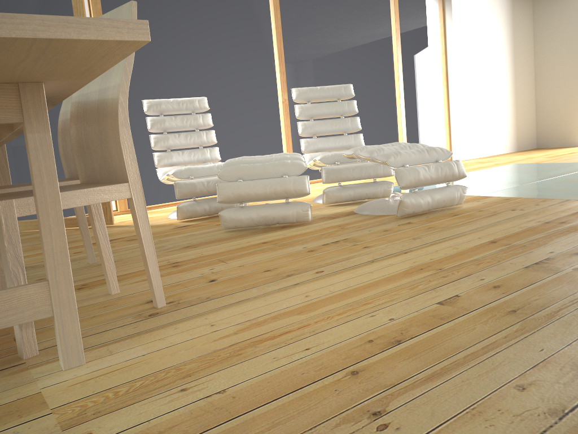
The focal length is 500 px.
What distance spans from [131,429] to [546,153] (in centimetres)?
716

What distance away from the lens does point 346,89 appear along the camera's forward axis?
175 inches

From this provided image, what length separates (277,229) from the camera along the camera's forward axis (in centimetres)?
299

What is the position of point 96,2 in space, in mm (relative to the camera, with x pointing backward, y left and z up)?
(-4241, 1634, 1688)

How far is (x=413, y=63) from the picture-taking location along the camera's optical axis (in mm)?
6646

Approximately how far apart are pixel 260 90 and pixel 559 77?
5279mm

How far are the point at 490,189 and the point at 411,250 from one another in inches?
78.3

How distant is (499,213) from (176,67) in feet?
10.5

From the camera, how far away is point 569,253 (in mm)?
1912

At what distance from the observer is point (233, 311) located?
5.27ft

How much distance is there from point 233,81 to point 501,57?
15.2 feet

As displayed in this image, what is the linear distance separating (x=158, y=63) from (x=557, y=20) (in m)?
6.40

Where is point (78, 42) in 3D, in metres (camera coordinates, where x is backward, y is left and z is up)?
(-0.83, 0.35, 0.26)

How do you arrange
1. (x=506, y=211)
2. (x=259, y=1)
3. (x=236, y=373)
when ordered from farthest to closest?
1. (x=259, y=1)
2. (x=506, y=211)
3. (x=236, y=373)

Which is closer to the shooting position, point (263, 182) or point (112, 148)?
point (112, 148)

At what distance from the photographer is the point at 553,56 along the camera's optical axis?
787cm

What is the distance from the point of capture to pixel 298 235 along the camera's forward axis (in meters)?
2.76

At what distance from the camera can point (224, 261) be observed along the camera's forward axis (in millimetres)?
2295

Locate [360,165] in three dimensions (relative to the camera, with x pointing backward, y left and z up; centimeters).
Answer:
(-374, -53, 27)

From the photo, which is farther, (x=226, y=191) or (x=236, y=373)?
(x=226, y=191)

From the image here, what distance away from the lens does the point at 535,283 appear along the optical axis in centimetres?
160

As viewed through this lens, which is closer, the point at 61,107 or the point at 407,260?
the point at 407,260

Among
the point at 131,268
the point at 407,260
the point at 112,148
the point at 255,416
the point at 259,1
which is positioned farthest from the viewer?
the point at 259,1
